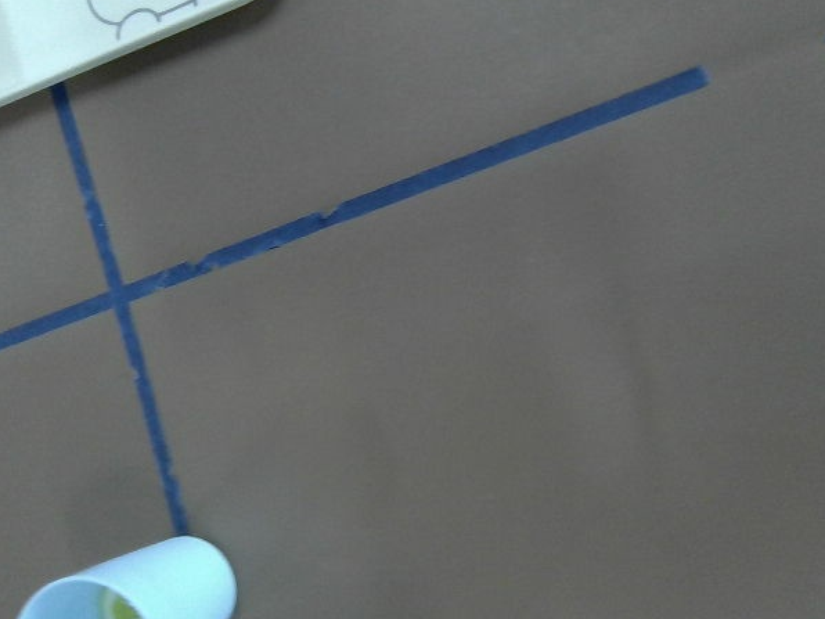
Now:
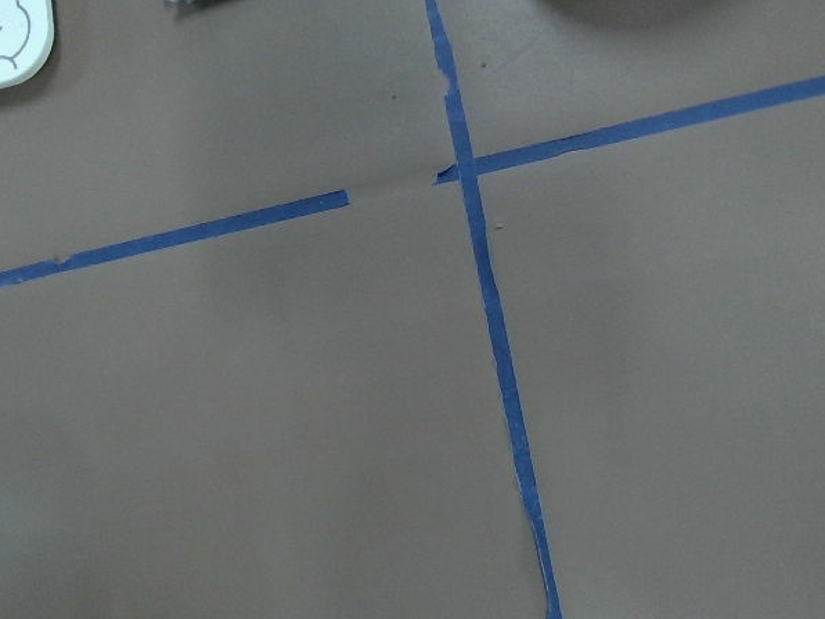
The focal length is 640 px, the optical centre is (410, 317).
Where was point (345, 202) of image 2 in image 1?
[701, 83]
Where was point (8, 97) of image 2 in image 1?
[231, 24]
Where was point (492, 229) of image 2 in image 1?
out of view
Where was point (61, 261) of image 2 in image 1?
[327, 213]
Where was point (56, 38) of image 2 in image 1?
out of view
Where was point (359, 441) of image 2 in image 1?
[761, 385]
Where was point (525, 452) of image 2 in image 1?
out of view
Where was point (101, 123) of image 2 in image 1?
[356, 37]
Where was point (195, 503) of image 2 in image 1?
[545, 486]
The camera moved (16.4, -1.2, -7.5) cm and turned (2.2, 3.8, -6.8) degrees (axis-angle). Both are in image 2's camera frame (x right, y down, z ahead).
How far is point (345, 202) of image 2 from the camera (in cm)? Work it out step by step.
Match in image 1: (701, 83)
Lens distortion: small
Without the rotation = (701, 83) rotated by (-2.2, -3.8, 6.8) degrees = (671, 149)
Disparity in x = 671 - 345 = 326 px
Pixels from centre = 671 - 410 = 261 px
Depth = (focal length * move right - pixels from centre * move ahead) / disparity = (640 * 16.4 - 261 * (-7.5)) / 326 = (10496 - (-1957.5)) / 326 = 12453.5 / 326 = 38.2 cm
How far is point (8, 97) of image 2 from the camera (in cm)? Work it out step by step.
Match in image 1: (231, 24)
Lens distortion: small
Without the rotation = (231, 24) rotated by (-2.2, -3.8, 6.8) degrees = (223, 26)
Disparity in x = 223 - 8 = 215 px
Pixels from centre = 223 - 410 = -187 px
Depth = (focal length * move right - pixels from centre * move ahead) / disparity = (640 * 16.4 - (-187) * (-7.5)) / 215 = (10496 - 1402.5) / 215 = 9093.5 / 215 = 42.3 cm
